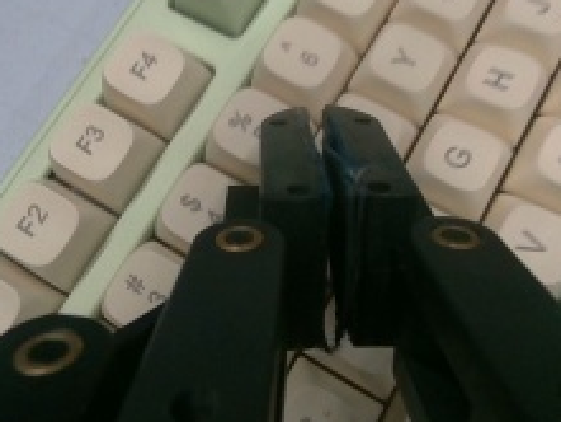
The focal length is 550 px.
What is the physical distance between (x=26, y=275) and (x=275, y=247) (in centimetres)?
6.0

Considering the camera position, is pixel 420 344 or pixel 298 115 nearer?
pixel 420 344

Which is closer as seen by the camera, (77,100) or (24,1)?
(77,100)

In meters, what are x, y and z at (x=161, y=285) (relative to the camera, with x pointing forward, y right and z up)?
(0.103, -0.022, -0.014)

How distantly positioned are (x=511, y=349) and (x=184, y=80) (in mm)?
84

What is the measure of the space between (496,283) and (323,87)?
0.193 ft

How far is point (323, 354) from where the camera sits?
0.099 m

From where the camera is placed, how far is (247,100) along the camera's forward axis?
0.362ft

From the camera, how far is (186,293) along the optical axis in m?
0.067

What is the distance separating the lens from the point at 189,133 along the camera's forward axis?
4.58 inches

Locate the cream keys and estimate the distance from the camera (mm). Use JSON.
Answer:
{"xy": [453, 158], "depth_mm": 105}

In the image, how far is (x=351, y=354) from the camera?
3.85 inches

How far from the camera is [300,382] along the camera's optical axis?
0.324ft

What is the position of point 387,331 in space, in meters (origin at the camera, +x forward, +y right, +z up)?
(0.086, 0.016, -0.019)

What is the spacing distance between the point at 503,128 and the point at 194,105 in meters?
0.064

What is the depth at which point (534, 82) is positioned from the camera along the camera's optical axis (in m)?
0.108

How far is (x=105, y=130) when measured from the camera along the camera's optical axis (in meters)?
0.110
